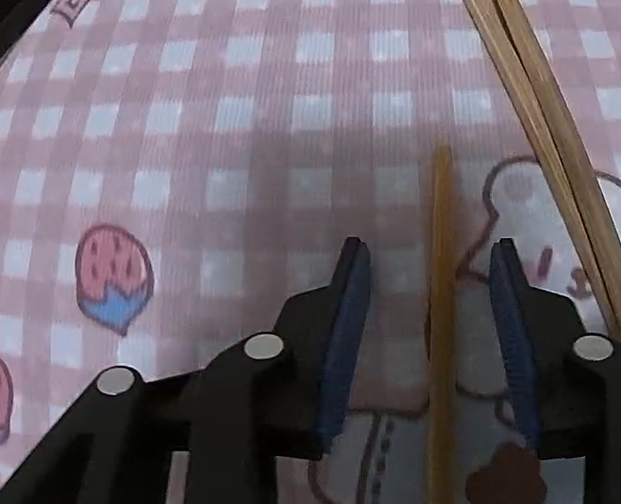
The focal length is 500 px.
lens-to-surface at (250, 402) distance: 7.5 cm
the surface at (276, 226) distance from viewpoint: 13.7 cm
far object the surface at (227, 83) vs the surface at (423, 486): the surface at (227, 83)
